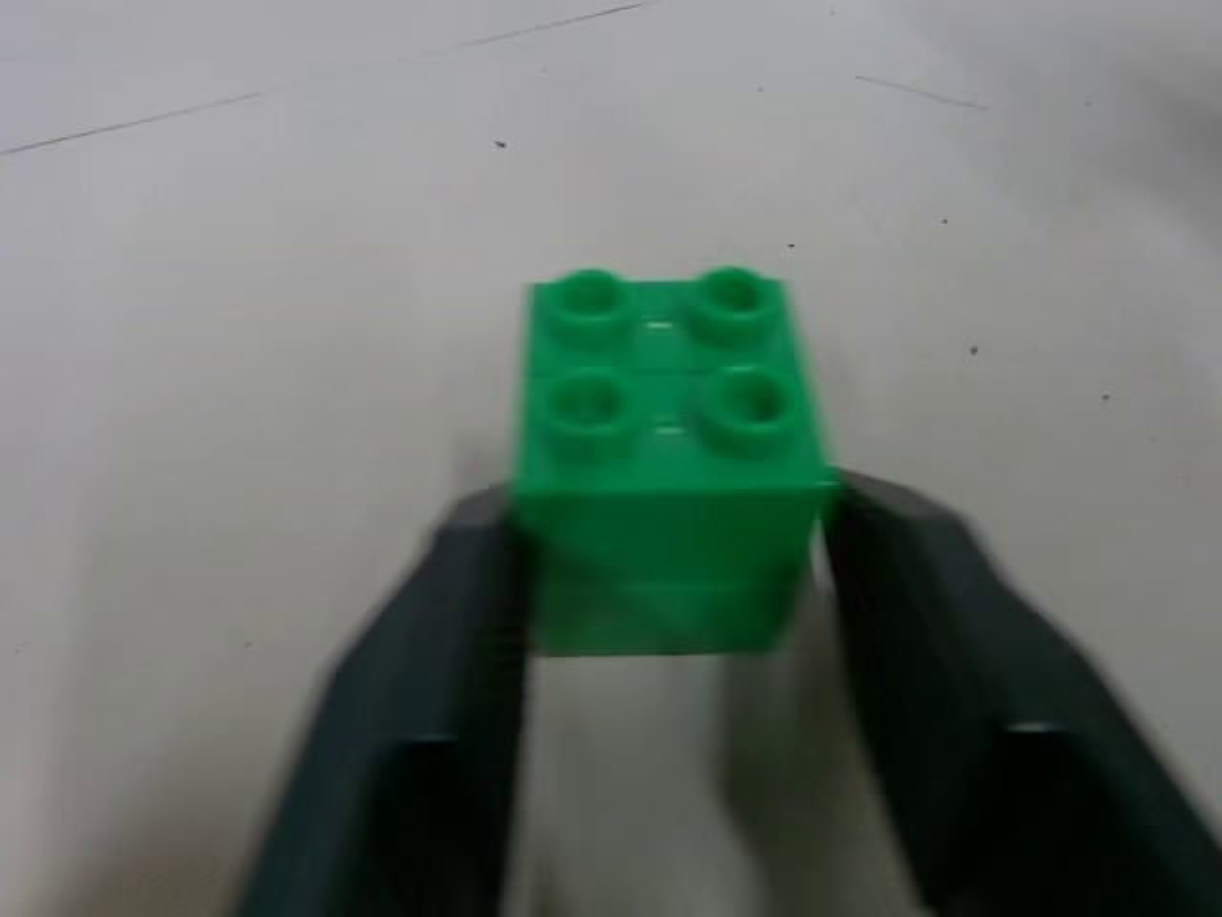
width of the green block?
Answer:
It measures about 33 mm.
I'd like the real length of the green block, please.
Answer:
Looks like 47 mm.
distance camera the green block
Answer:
That's 81 mm.
